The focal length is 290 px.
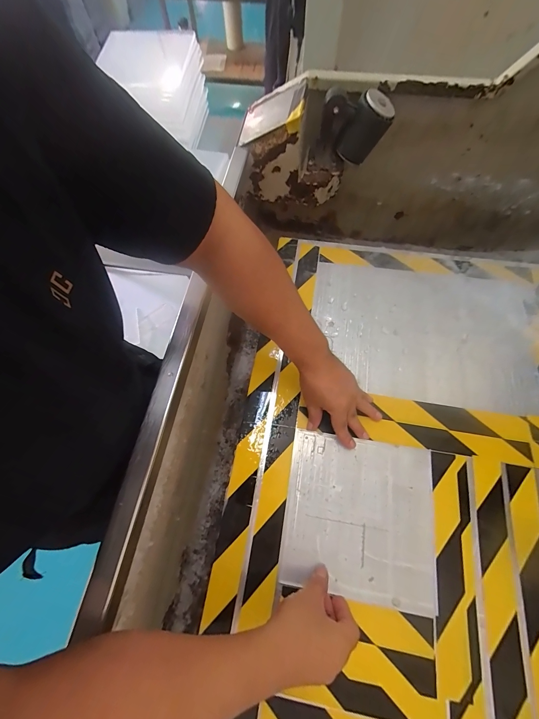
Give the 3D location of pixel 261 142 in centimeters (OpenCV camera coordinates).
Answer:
(-1.4, -39.1, 52.1)

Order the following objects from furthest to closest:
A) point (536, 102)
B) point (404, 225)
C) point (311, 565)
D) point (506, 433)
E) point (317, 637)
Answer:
point (404, 225), point (536, 102), point (506, 433), point (311, 565), point (317, 637)

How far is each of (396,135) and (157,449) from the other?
27.82 inches

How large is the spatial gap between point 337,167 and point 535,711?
2.746ft

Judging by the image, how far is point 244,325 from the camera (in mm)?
723

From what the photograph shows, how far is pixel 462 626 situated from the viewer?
36.2cm

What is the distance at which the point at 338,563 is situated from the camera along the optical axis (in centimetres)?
38.9

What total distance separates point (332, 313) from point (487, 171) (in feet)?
1.67

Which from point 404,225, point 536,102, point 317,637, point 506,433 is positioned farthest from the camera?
point 404,225

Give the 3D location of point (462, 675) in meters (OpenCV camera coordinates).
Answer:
(0.230, 0.377, 0.345)

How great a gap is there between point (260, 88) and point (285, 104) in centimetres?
161.7

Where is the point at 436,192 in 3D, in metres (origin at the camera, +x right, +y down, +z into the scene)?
(0.386, -0.387, 0.669)

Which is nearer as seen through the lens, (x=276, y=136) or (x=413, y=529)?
(x=413, y=529)

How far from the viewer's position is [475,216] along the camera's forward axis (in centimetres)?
71.2

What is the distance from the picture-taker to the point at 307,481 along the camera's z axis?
43.0 centimetres

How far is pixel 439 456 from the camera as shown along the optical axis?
1.447 ft

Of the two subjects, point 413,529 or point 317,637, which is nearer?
point 317,637

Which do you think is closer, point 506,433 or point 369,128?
point 506,433

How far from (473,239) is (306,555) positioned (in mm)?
865

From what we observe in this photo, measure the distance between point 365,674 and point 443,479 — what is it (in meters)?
0.26

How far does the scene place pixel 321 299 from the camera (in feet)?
1.83

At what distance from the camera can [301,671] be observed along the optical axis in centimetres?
27.5

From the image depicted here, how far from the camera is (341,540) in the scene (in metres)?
0.40
